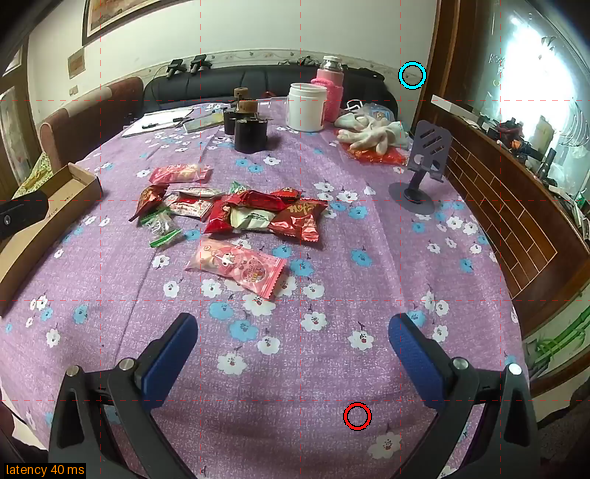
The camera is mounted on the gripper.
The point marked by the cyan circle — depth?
About 120.0 cm
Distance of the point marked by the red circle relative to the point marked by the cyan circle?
About 202.5 cm
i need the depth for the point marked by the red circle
About 12.7 cm
